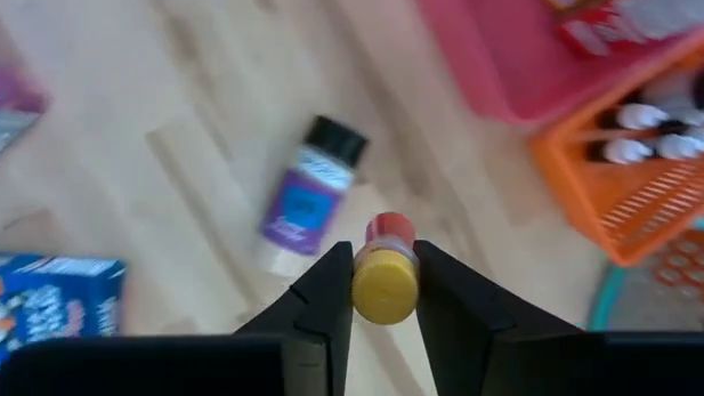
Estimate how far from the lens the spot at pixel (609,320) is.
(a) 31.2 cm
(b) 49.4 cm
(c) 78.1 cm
(a) 31.2 cm
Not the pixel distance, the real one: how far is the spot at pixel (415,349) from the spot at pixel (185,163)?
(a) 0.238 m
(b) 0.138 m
(a) 0.238 m
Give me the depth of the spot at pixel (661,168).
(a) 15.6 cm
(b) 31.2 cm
(b) 31.2 cm
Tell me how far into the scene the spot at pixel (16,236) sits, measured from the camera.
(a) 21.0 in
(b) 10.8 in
(b) 10.8 in
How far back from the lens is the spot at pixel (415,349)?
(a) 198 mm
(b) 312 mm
(b) 312 mm
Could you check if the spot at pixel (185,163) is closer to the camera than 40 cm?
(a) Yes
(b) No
(a) Yes
